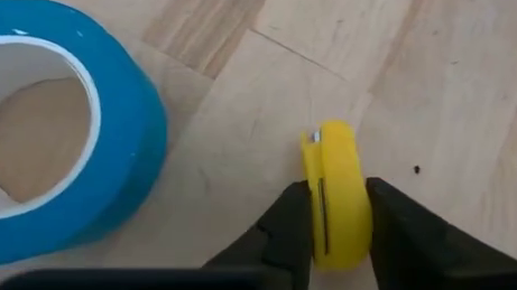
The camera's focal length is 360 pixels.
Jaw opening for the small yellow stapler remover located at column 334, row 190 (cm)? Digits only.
1.4
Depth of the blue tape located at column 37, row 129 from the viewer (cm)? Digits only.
10.2
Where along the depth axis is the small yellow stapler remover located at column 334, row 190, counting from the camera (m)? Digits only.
0.093
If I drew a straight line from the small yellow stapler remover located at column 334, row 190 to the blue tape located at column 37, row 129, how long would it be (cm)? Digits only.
8.6
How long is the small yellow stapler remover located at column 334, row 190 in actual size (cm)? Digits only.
3.9
